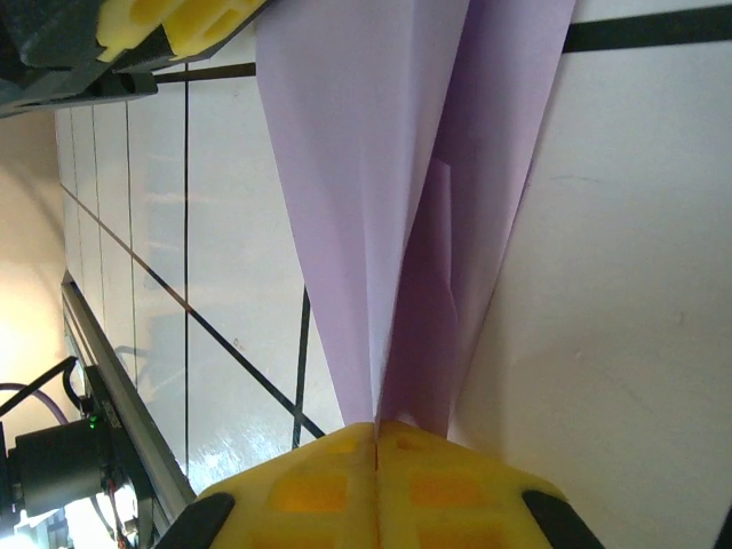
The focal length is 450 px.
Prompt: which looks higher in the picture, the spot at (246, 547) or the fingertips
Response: the fingertips

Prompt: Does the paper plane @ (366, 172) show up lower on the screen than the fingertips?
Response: no

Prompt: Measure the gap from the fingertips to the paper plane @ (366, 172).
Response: 5.9 centimetres

